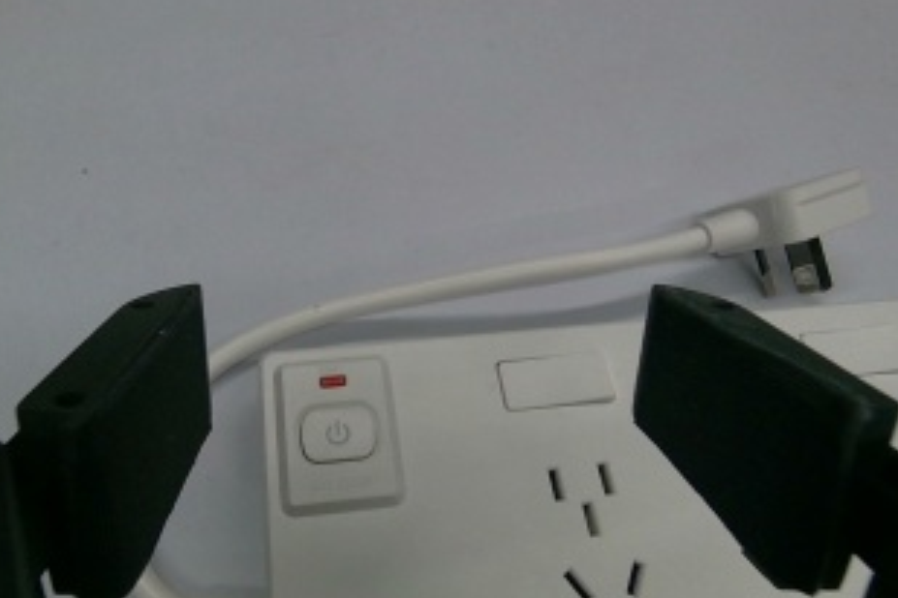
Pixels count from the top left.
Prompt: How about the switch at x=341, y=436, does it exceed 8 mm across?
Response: Yes.

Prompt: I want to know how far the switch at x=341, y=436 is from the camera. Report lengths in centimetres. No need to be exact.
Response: 16 cm from the camera.

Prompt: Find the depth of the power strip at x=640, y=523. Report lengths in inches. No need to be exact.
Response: Around 6 in.

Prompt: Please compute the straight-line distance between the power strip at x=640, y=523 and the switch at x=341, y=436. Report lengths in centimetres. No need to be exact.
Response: Estimated: 8 cm.

